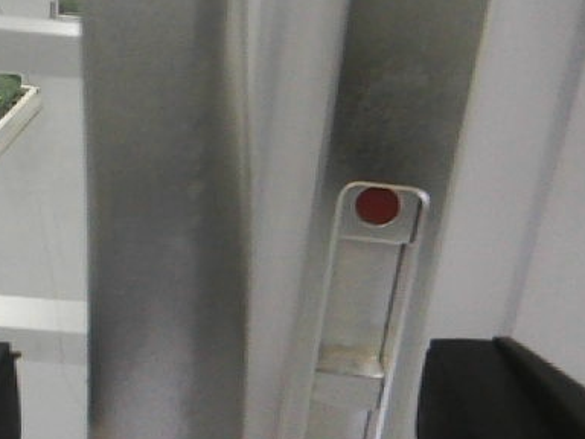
**Question:** How far are the spot at (x=116, y=304) and the spot at (x=381, y=156) from each other in inches?
**Answer:** 4.1

**Question:** Next: depth of the spot at (x=581, y=186) minus depth of the spot at (x=116, y=304). (Unit: inches)
**Answer:** 4.6

**Question:** If I drew a straight line from the spot at (x=169, y=252) to the spot at (x=581, y=186), how long would it be in inches?
**Answer:** 6.4

